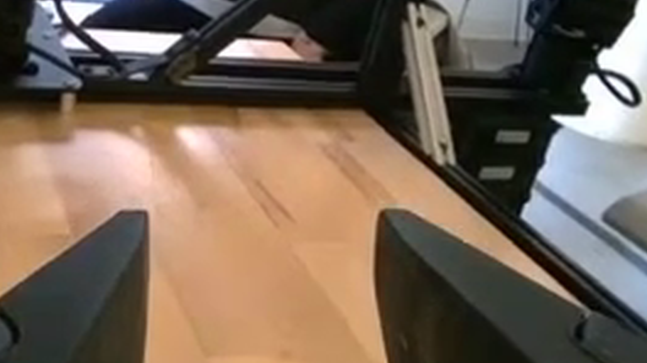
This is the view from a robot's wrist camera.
Input: Which is farther away in this picture, the spot at pixel (x=638, y=64) or the spot at pixel (x=307, y=361)?
Output: The spot at pixel (x=638, y=64).
Input: What is the Euclidean distance between the spot at pixel (x=550, y=74) and the spot at pixel (x=537, y=114)?
Output: 51 mm.
Input: Quick one: depth of the spot at pixel (x=405, y=116)?
Output: 780 mm.
